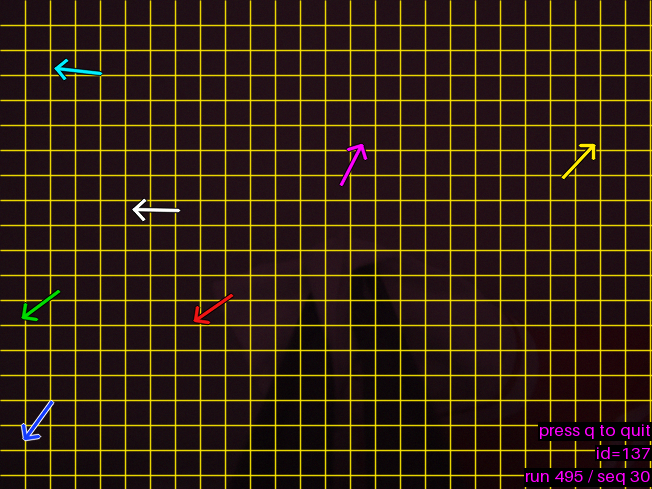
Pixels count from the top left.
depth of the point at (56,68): 0.226 meters.
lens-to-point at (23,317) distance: 0.324 meters.
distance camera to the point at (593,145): 0.227 meters.
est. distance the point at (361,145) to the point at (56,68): 0.211 meters.
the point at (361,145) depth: 0.238 meters.
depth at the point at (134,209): 0.269 meters.
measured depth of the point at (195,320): 0.316 meters.
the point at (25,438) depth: 0.357 meters.
